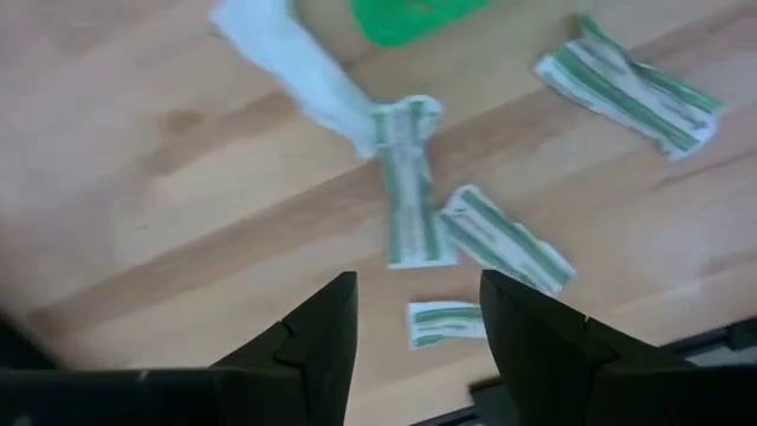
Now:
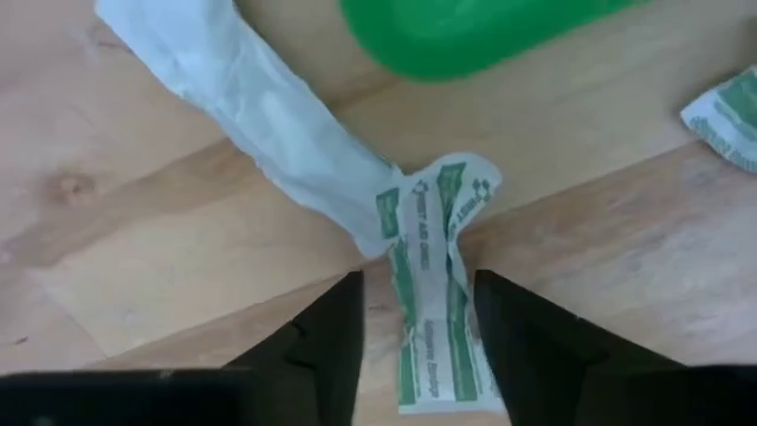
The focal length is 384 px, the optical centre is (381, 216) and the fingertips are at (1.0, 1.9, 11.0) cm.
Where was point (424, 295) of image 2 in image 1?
[400, 181]
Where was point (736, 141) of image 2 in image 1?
[567, 85]
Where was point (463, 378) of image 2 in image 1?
[429, 244]
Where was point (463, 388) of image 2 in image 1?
[429, 251]
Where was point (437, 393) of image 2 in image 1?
[415, 256]
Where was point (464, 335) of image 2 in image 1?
[428, 215]
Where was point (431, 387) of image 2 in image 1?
[411, 252]
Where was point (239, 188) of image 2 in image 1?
[287, 118]
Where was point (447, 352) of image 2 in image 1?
[419, 226]
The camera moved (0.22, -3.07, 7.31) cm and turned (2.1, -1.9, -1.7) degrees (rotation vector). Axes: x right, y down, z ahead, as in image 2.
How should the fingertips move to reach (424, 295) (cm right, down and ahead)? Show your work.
In image 1: (400, 181)
Lens distortion: small
Corrected for the turn = (400, 181) rotated by (-2.1, 1.9, 1.7) degrees = (414, 196)
Parallax in y = 196 - 295 = -99 px
Pixels from centre = 196 - 216 = -20 px
Depth = (focal length × move down - pixels from centre × move ahead) / parallax = (384 × (-3.07) - (-20) × 7.31) / (-99) = (-1178.88 - (-146.2)) / (-99) = -1032.68 / (-99) = 10.4 cm
Right of the camera = (x - centre x) × depth / focal length = (424 - 381) × 10.4 / 384 = 1.2 cm
Down from the camera = (y - centre y) × depth / focal length = (295 - 216) × 10.4 / 384 = 2.1 cm
Offset = (right, down, depth) - fingertips = (1.2, 2.1, 10.4) - (1.0, 1.9, 11.0) = (0.2, 0.2, -0.6) cm
Between the fingers? yes
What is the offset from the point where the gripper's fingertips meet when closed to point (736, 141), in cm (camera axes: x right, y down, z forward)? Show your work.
In image 1: (567, 85)
Lens distortion: small
Corrected for the turn = (567, 85) rotated by (-2.1, 1.9, 1.7) degrees = (584, 104)
Parallax in x = 584 - 736 = -152 px
Pixels from centre = 584 - 381 = 203 px
Depth = (focal length × move right - pixels from centre × move ahead) / parallax = (384 × 0.22 - 203 × 7.31) / (-152) = (84.48 - 1483.93) / (-152) = -1399.45 / (-152) = 9.2 cm
Right of the camera = (x - centre x) × depth / focal length = (736 - 381) × 9.2 / 384 = 8.5 cm
Down from the camera = (y - centre y) × depth / focal length = (141 - 216) × 9.2 / 384 = -1.8 cm
Offset = (right, down, depth) - fingertips = (8.5, -1.8, 9.2) - (1.0, 1.9, 11.0) = (7.5, -3.7, -1.8) cm
Between the fingers? no
